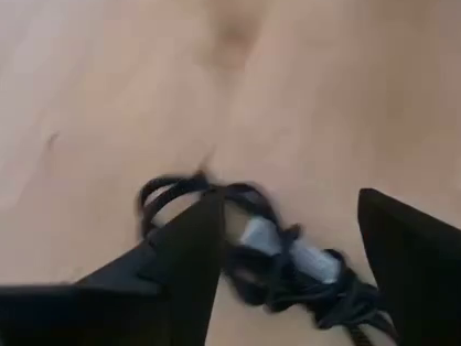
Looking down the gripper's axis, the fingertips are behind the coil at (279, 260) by 50 mm.
